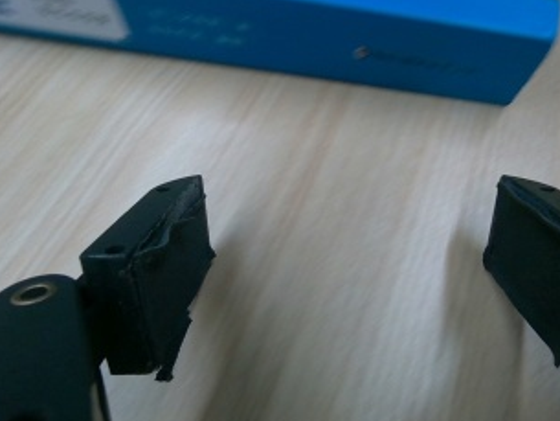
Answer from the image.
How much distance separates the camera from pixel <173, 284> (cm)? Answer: 7.3 cm
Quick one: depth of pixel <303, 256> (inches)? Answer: 4.1 in
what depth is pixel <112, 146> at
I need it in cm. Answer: 12.4 cm
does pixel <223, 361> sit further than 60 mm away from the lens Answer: Yes
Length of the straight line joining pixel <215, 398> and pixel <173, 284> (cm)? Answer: 3.5 cm
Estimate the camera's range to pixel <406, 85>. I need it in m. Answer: 0.120 m
